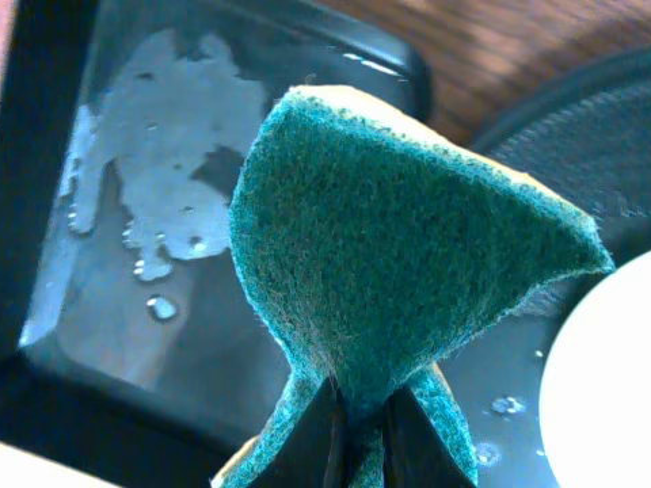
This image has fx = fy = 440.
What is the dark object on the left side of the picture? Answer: It is a black rectangular tray with liquid on it.
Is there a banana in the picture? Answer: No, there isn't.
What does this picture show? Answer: A dark gripper holds a bent teal sponge or cloth with a pale backing above a wet black rectangular tray and a dark round dish on a wooden surface.
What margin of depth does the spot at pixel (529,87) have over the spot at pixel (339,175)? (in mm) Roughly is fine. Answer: about 135 mm
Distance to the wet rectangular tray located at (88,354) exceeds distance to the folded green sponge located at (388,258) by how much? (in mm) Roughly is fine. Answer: about 209 mm
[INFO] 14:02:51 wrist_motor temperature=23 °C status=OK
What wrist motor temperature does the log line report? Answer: 23 °C
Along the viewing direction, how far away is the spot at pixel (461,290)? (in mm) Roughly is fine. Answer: about 76 mm
